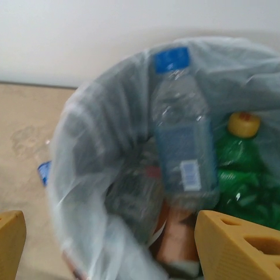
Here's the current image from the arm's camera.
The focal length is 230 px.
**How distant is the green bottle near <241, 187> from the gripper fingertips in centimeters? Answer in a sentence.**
The green bottle near <241, 187> is located 20.0 centimetres from the end effector's fingertips.

